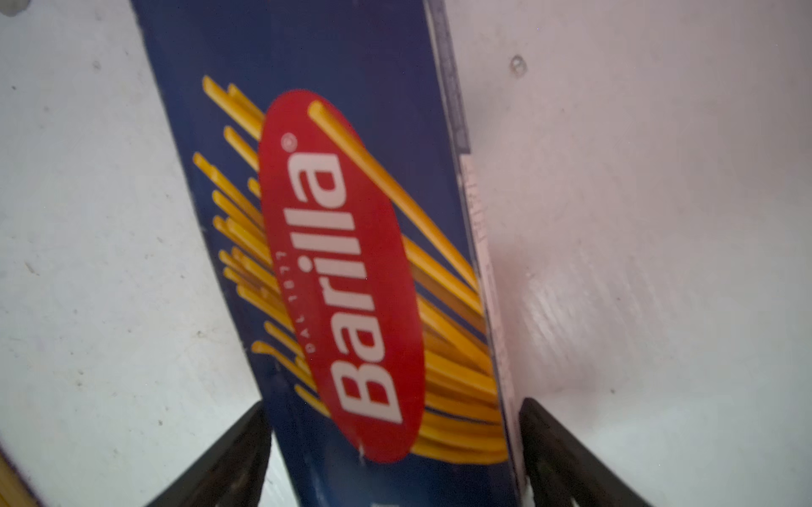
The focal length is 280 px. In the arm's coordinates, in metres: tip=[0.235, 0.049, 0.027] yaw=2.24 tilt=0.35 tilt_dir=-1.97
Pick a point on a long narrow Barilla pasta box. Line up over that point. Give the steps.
Long narrow Barilla pasta box: at (351, 263)
Spot straight below the gripper: (386, 414)
Error right in the image ≈ -0.004 m
Error up in the image ≈ 0.052 m
Image right, in the arm's axes = (cos(yaw), sin(yaw)) = (cos(2.24), sin(2.24)) = (-0.620, 0.784)
Image up, in the arm's axes = (-sin(yaw), cos(yaw)) = (-0.784, -0.620)
Move = error right · image right + error up · image up = -0.004 · (-0.620, 0.784) + 0.052 · (-0.784, -0.620) = (-0.038, -0.035) m
New position = tip + move = (0.235, 0.049) + (-0.038, -0.035) = (0.197, 0.014) m
Length of the move = √((-0.038)² + (-0.035)²) = 0.052 m
Lined up already (within 0.02 m)? 0.052 ≥ 0.02, so no
